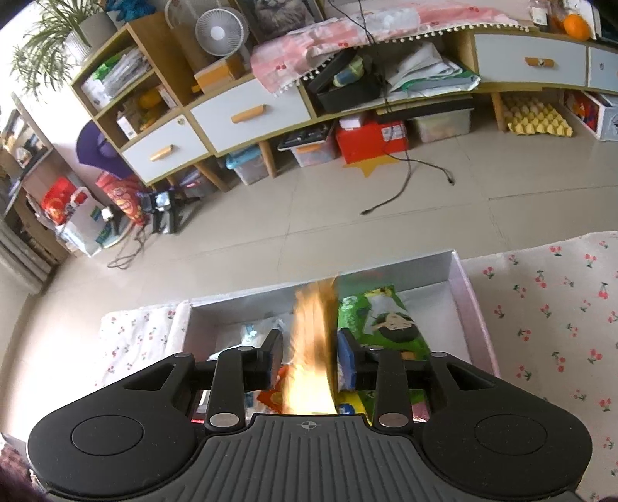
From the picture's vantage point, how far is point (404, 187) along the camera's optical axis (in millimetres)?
782

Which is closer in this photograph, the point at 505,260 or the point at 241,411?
the point at 241,411

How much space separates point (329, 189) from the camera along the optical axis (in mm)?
897

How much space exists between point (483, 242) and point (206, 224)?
36.84 inches

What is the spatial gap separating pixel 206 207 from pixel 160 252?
0.267 metres

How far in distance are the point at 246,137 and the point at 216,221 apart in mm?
332

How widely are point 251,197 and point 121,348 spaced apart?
790mm

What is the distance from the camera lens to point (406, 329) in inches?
6.96

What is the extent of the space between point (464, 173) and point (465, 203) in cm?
12.8

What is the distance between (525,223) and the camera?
573mm

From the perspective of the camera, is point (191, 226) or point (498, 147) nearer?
point (498, 147)

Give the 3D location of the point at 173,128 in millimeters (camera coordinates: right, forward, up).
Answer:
(-476, 844, 482)

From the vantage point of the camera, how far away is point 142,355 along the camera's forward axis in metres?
0.321

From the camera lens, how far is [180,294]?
878 millimetres

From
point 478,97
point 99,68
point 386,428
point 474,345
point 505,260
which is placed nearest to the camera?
point 386,428

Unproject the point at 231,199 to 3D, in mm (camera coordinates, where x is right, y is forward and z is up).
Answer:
(-307, 1080, 262)

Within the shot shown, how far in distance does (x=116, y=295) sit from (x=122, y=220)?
0.534 meters

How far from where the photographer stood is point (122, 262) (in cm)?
117.5

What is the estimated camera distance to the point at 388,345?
0.555 feet

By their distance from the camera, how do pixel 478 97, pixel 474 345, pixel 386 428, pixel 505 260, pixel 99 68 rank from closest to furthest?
pixel 386 428 < pixel 474 345 < pixel 505 260 < pixel 99 68 < pixel 478 97

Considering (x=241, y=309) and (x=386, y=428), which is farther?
(x=241, y=309)

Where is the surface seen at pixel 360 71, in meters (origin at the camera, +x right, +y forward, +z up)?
(0.138, 0.655, 0.536)

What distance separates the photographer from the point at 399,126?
2.633ft
